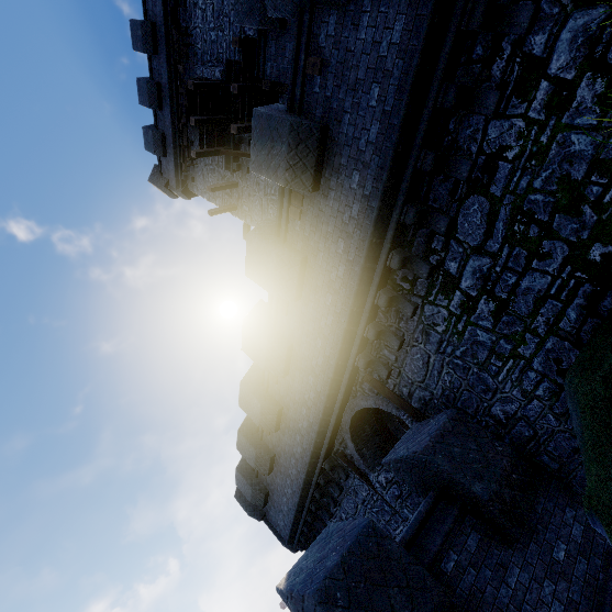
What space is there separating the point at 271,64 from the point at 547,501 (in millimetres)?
12871

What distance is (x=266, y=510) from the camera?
55.9 ft

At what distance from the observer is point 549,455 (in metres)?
7.04

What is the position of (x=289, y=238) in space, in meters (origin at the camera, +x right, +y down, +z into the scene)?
(-0.44, -1.73, 8.95)

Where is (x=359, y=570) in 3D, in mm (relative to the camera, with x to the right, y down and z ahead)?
(706, 3531, 4895)

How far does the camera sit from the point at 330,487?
43.0 feet

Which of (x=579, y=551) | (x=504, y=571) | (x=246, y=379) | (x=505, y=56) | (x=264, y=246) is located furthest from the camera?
(x=246, y=379)

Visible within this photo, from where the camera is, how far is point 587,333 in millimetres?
5834

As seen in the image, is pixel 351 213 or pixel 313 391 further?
pixel 313 391

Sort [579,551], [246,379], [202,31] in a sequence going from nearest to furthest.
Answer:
[579,551], [246,379], [202,31]

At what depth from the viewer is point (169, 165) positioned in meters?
20.4

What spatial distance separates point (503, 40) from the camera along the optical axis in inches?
200

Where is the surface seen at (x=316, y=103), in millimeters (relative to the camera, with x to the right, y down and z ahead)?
(210, -4074, 6932)

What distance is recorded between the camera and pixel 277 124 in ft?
23.4

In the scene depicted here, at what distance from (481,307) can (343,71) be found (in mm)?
5057

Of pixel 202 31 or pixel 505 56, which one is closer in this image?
pixel 505 56

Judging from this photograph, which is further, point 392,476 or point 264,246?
point 392,476

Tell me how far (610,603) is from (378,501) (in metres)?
6.49

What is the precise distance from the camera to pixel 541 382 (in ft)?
21.7

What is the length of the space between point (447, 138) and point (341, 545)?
262 inches

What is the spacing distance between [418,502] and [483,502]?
5.05 meters

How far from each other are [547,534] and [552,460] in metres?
1.36

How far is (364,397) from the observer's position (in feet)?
32.5
